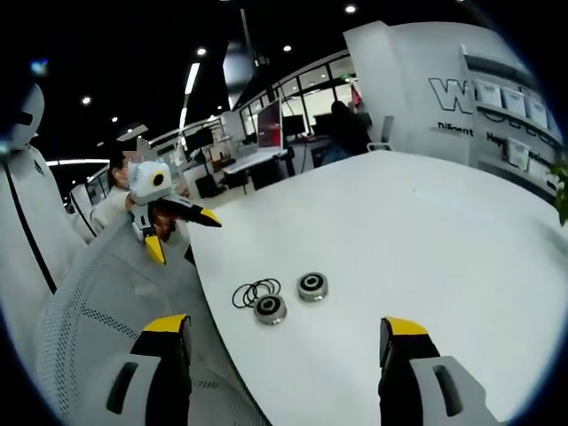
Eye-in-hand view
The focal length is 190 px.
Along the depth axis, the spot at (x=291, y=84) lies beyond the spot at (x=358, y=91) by 4.2 feet.
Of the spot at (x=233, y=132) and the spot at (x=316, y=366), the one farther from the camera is the spot at (x=233, y=132).
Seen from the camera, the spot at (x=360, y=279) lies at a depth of 0.8 feet.
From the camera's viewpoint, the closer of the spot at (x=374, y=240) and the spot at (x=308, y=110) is the spot at (x=374, y=240).
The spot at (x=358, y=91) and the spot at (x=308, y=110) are 4.9 feet apart.
